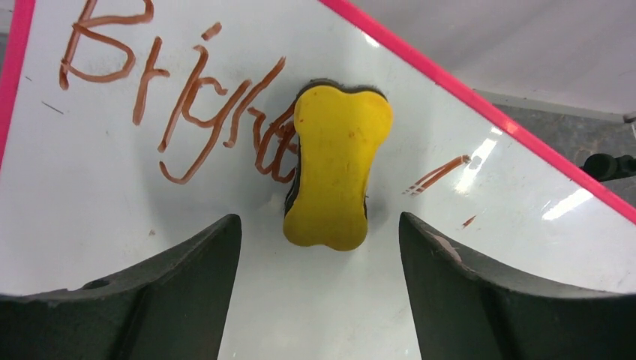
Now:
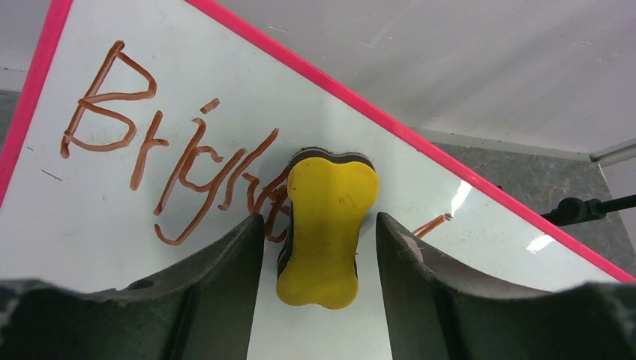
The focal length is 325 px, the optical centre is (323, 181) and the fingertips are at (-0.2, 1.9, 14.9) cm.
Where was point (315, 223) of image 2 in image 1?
[324, 158]
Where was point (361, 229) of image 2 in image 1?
[372, 167]
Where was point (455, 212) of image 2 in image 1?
[474, 154]
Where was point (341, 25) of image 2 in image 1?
out of view
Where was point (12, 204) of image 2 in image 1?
[16, 140]
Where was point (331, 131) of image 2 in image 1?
[342, 61]
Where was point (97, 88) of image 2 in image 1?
[91, 10]
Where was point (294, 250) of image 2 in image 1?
[301, 188]
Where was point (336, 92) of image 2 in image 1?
[348, 15]
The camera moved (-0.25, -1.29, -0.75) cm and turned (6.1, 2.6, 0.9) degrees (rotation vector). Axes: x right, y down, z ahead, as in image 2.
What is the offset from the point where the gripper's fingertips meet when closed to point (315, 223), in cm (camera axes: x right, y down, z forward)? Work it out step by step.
Same point in image 1: (324, 158)
Lens distortion: small
With the camera's turn undone = (324, 158) rotated by (-6.1, -2.6, -0.9) degrees = (309, 193)
Disparity in y = 193 - 223 = -30 px
Pixels from centre = 193 - 181 = 12 px
Depth = (focal length * move down - pixels from centre * move ahead) / disparity = (325 * (-1.29) - 12 * (-0.75)) / (-30) = (-419.25 - (-9)) / (-30) = -410.25 / (-30) = 13.7 cm
Right of the camera = (x - centre x) * depth / focal length = (315 - 323) * 13.7 / 325 = -0.3 cm
Down from the camera = (y - centre y) * depth / focal length = (223 - 181) * 13.7 / 325 = 1.8 cm
From the fingertips = (right, down, depth) - fingertips = (-0.3, 1.8, 13.7) - (-0.2, 1.9, 14.9) = (-0.1, -0.1, -1.2) cm
Would closing now pinch that exact spot? yes
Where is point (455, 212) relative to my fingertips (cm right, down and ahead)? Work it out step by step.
Same point in image 1: (474, 154)
Lens distortion: small
With the camera's turn undone = (474, 154) rotated by (-6.1, -2.6, -0.9) degrees = (456, 187)
Disparity in y = 187 - 212 = -25 px
Pixels from centre = 187 - 181 = 6 px
Depth = (focal length * move down - pixels from centre * move ahead) / disparity = (325 * (-1.29) - 6 * (-0.75)) / (-25) = (-419.25 - (-4.5)) / (-25) = -414.75 / (-25) = 16.6 cm
Right of the camera = (x - centre x) * depth / focal length = (455 - 323) * 16.6 / 325 = 6.7 cm
Down from the camera = (y - centre y) * depth / focal length = (212 - 181) * 16.6 / 325 = 1.6 cm
From the fingertips = (right, down, depth) - fingertips = (6.7, 1.6, 16.6) - (-0.2, 1.9, 14.9) = (6.9, -0.3, 1.7) cm
Would closing now pinch that exact spot? no
